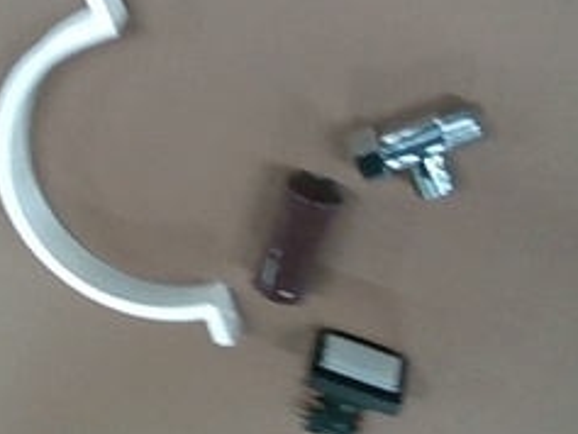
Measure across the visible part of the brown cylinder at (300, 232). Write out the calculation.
Real size ≈ 6.7 cm
Edges: (279, 302), (319, 173)
Apparent size = √((319 - 279)² + (302 - 173)²) = 135 px
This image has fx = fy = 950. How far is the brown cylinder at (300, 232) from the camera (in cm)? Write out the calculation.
Distance = focal length · real size / apparent size = 950 · 6.7 / 135 = 47.1 cm
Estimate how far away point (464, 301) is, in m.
0.482
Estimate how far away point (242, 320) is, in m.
0.508
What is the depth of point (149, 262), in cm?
50.5
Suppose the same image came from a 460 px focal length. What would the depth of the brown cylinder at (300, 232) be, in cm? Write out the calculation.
Distance = focal length · real size / apparent size = 460 · 6.7 / 135 = 22.8 cm
